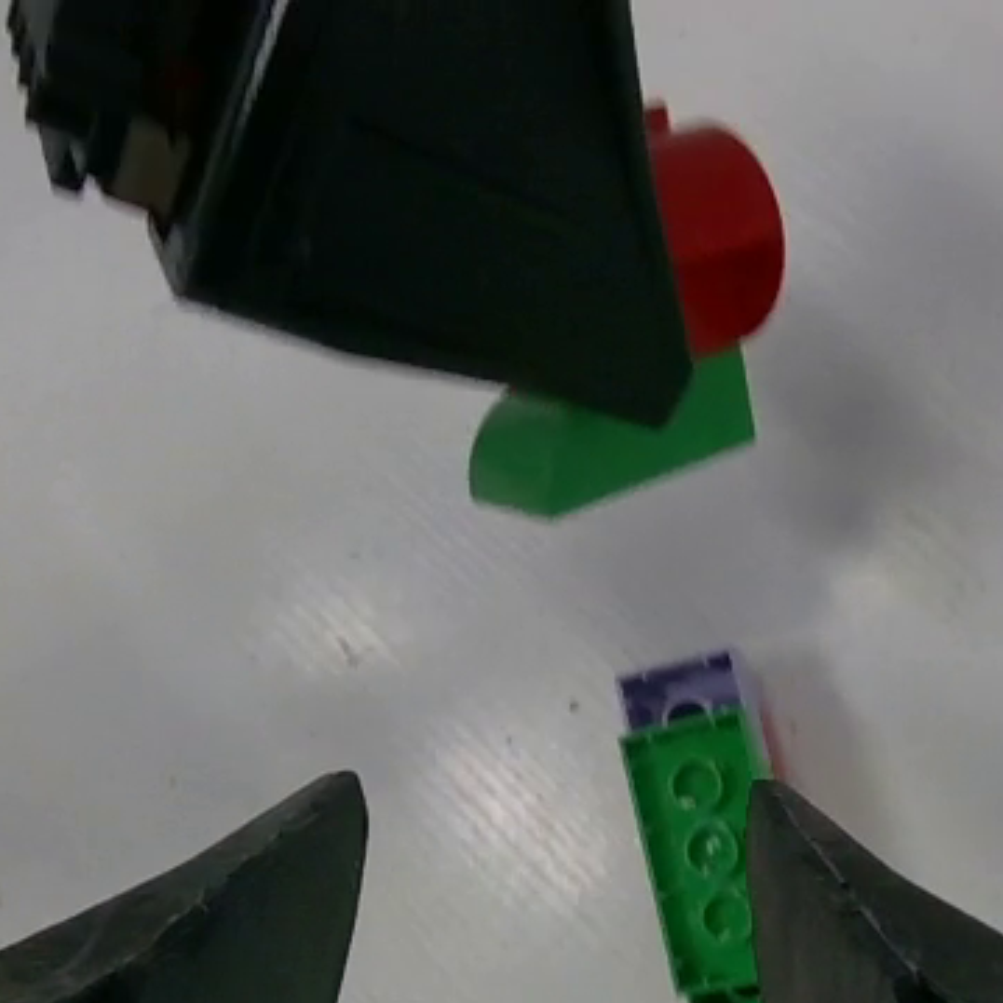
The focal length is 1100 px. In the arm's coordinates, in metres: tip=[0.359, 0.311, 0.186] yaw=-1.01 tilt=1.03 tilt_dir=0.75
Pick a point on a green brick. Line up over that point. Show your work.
Green brick: at (702, 881)
Spot straight below the gripper: (715, 803)
Gap right in the picture ≈ -0.003 m
Gap up in the picture ≈ -0.018 m
Picture right, in the arm's axes = (cos(yaw), sin(yaw)) = (cos(-1.01), sin(-1.01)) = (0.532, -0.847)
Picture up, in the arm's axes = (-sin(yaw), cos(yaw)) = (0.847, 0.532)
Move = gap right * picture right + gap up * picture up = -0.003 * (0.532, -0.847) + (-0.018) * (0.847, 0.532) = (-0.017, -0.007) m
Goal = tip + move = (0.359, 0.311) + (-0.017, -0.007) = (0.342, 0.304) m
Distance to move = sqrt((-0.017)^2 + (-0.007)^2) = 0.018 m
Lined up before the move (within 0.02 m)? 0.018 < 0.02, so yes
